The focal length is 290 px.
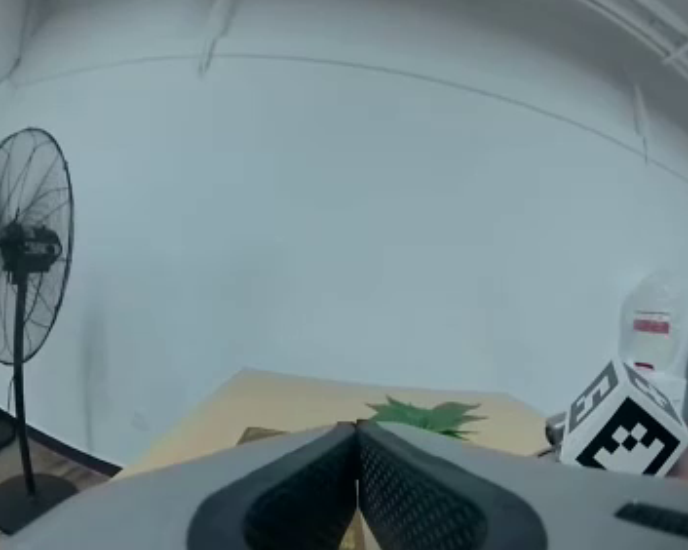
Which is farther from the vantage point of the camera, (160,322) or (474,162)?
(474,162)

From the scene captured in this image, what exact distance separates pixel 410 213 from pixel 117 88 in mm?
1608

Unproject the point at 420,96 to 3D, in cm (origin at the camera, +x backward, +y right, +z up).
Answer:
(-122.0, 35.1, 82.5)

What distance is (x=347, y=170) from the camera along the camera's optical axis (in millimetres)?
1178

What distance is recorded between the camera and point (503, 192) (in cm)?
121.1

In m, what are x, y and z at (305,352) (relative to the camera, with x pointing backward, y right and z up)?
(-1.124, -0.152, -0.302)

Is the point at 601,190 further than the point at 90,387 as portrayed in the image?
Yes

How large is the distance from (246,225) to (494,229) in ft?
3.432

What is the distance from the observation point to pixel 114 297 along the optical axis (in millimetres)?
1094

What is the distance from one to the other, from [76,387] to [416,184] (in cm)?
180.7

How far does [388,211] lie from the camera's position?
1176 mm

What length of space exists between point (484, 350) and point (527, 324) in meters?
0.240

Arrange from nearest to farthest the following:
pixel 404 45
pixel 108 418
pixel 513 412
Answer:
pixel 513 412 < pixel 108 418 < pixel 404 45

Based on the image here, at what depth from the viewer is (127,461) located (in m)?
1.046

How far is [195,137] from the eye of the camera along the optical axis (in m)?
1.156

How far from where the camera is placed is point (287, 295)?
1134mm

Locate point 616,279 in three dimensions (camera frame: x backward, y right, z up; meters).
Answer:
(-1.222, 1.430, -0.024)

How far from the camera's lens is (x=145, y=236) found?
3.668ft

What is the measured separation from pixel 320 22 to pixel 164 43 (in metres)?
0.833

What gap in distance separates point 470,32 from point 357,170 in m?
1.106

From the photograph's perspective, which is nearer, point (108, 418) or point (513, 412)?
point (513, 412)

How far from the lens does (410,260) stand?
3.830 feet

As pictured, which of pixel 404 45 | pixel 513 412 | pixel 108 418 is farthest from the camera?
pixel 404 45
